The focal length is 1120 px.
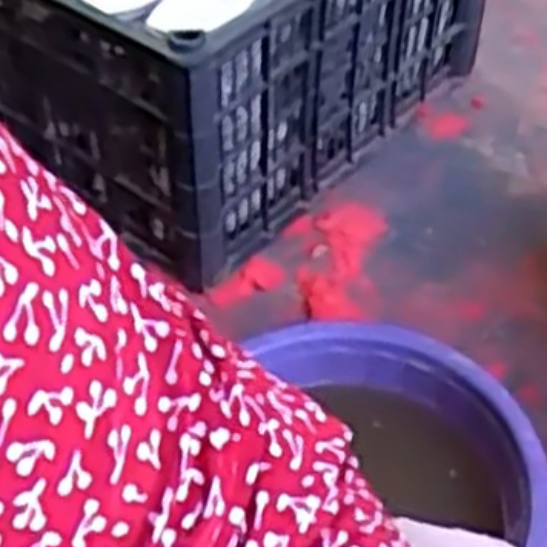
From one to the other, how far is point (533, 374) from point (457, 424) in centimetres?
15.7

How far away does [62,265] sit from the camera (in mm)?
244

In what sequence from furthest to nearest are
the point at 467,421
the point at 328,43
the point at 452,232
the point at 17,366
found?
the point at 452,232, the point at 328,43, the point at 467,421, the point at 17,366

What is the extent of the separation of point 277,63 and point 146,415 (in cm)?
80.3

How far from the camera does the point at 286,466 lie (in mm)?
293

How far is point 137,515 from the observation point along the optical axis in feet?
0.859

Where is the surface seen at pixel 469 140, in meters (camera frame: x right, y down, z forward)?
(0.229, -0.155, 1.290)

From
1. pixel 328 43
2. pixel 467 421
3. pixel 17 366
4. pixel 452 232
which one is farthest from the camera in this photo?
pixel 452 232

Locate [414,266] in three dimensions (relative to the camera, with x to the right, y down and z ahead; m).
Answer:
(0.144, -0.007, 1.137)

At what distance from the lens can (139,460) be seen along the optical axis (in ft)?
0.862

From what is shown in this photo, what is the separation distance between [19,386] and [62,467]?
0.076 ft

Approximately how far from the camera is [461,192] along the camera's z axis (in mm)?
1222

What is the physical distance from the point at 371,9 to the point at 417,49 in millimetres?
144

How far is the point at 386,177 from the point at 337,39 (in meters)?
0.196

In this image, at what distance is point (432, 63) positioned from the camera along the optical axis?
51.47 inches

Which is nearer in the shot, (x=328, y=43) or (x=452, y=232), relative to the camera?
(x=328, y=43)

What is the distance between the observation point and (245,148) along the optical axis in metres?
1.062

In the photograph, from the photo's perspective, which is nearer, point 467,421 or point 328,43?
point 467,421

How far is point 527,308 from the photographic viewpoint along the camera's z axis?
3.528 ft

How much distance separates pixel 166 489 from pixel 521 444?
0.642 metres

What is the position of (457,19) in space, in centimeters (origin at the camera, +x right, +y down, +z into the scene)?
(21.8, -30.2, 130.4)

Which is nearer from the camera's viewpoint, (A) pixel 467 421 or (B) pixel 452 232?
(A) pixel 467 421

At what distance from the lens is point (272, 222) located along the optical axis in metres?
1.179
